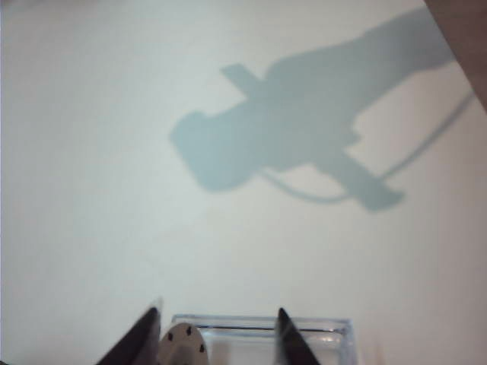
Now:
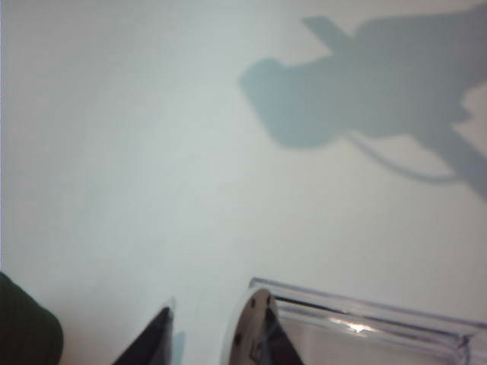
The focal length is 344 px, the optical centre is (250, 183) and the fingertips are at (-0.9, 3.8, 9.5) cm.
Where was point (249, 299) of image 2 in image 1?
[166, 334]
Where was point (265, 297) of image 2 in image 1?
[184, 330]
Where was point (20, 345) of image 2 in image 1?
out of view
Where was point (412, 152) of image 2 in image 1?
[314, 179]
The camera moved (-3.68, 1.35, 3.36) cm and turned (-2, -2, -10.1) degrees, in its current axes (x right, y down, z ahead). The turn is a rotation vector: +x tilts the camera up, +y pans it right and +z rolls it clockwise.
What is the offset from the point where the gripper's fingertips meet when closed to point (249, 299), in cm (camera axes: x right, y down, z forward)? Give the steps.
Same point in image 1: (166, 334)
Lens distortion: small
With the camera's turn undone = (166, 334) rotated by (2, 2, 10.1) degrees = (156, 303)
Shift in x = 156 - 249 = -93 px
Pixels from centre = 156 - 250 = -94 px
Depth = (focal length * move right - pixels from centre * move ahead) / shift = (344 * (-3.68) - (-94) * 3.36) / (-93) = (-1265.92 - (-315.84)) / (-93) = -950.08 / (-93) = 10.2 cm
Right of the camera = (x - centre x) * depth / focal length = (249 - 250) * 10.2 / 344 = 0.0 cm
Down from the camera = (y - centre y) * depth / focal length = (299 - 183) * 10.2 / 344 = 3.4 cm
Offset = (right, down, depth) - fingertips = (0.0, 3.4, 10.2) - (-0.9, 3.8, 9.5) = (0.9, -0.4, 0.7) cm
Between the fingers? maybe
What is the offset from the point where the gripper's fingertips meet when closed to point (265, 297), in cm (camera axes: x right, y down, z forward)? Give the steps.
Same point in image 1: (184, 330)
Lens distortion: small
With the camera's turn undone = (184, 330) rotated by (2, 2, 10.1) degrees = (174, 303)
Shift in x = 174 - 265 = -91 px
Pixels from centre = 174 - 250 = -76 px
Depth = (focal length * move right - pixels from centre * move ahead) / shift = (344 * (-3.68) - (-76) * 3.36) / (-91) = (-1265.92 - (-255.36)) / (-91) = -1010.56 / (-91) = 11.1 cm
Right of the camera = (x - centre x) * depth / focal length = (265 - 250) * 11.1 / 344 = 0.5 cm
Down from the camera = (y - centre y) * depth / focal length = (297 - 183) * 11.1 / 344 = 3.7 cm
Offset = (right, down, depth) - fingertips = (0.5, 3.7, 11.1) - (-0.9, 3.8, 9.5) = (1.4, -0.1, 1.6) cm
Between the fingers? no
